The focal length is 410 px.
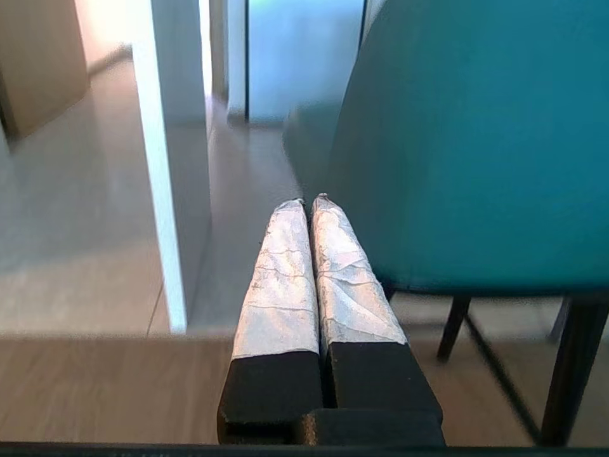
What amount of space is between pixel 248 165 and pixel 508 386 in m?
1.50

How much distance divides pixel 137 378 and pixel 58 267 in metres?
0.55

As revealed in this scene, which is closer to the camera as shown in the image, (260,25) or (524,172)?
(524,172)

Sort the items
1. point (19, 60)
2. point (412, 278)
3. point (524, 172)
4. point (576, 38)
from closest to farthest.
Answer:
point (576, 38)
point (524, 172)
point (412, 278)
point (19, 60)

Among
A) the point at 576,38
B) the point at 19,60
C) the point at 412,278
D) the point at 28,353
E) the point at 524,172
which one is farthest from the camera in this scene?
the point at 19,60

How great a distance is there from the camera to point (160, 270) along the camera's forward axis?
1255 mm

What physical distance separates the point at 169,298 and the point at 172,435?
1.021 feet

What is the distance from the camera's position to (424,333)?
1128mm

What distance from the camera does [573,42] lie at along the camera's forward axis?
245 millimetres

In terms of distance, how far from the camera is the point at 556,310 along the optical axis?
4.088ft

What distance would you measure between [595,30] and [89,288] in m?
1.24

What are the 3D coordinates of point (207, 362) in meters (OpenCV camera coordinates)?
(-0.233, 0.320, 0.974)

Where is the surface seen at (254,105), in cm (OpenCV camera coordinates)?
(-30.2, -73.4, 245.7)

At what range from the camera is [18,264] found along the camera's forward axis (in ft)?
4.04

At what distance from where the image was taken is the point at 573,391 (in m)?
0.58

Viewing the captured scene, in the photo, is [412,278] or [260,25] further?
[260,25]

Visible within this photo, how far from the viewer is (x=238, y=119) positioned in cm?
265.0

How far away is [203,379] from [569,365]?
703 millimetres

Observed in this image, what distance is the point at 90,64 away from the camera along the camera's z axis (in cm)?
338.7

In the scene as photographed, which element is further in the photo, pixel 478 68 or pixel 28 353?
pixel 28 353

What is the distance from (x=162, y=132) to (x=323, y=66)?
1.81 meters

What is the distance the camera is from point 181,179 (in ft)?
3.08

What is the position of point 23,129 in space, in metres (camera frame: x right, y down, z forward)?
(-1.581, -0.559, 2.195)
